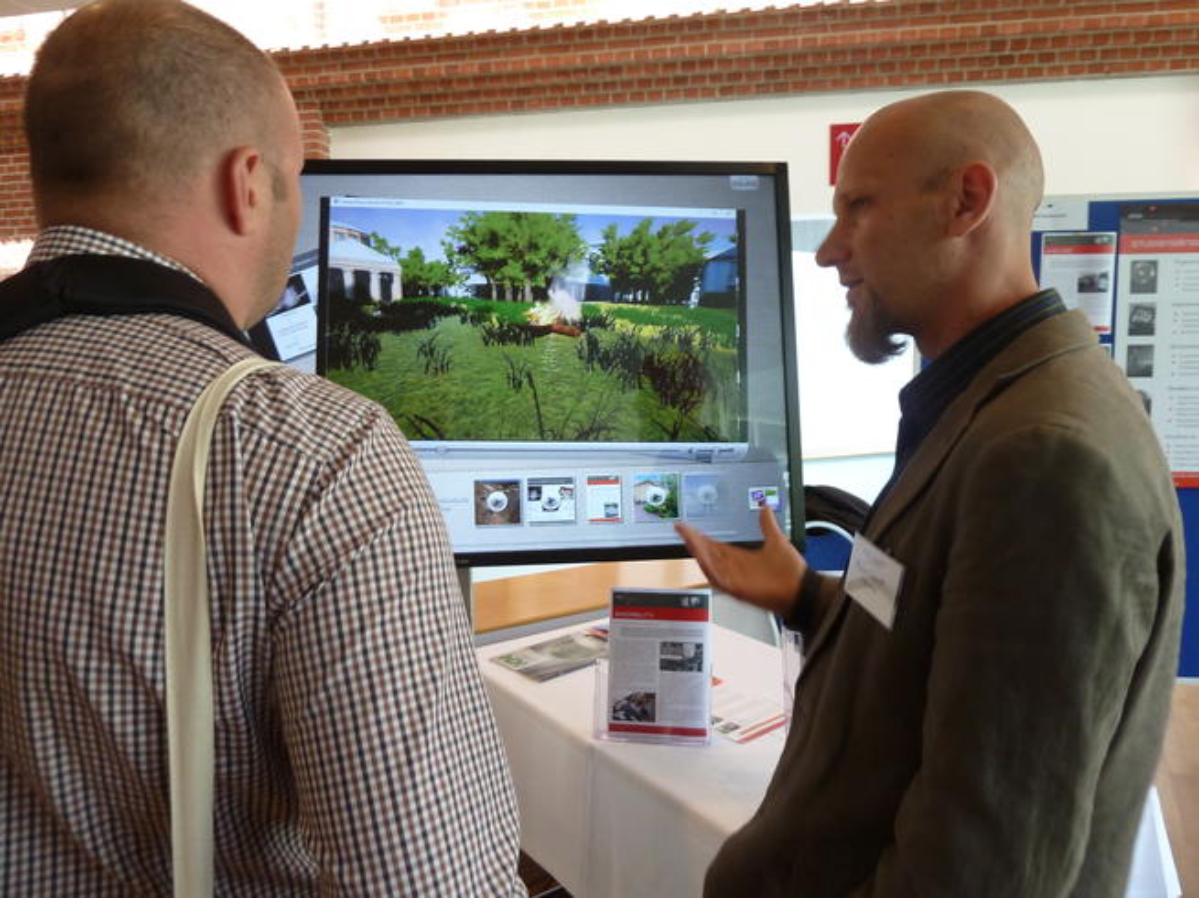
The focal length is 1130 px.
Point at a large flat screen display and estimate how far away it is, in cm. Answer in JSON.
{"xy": [562, 344], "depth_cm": 159.7}
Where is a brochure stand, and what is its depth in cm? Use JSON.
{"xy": [656, 668], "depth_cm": 155.5}
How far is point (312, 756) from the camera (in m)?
0.901
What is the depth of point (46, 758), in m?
0.918
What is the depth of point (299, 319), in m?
1.573
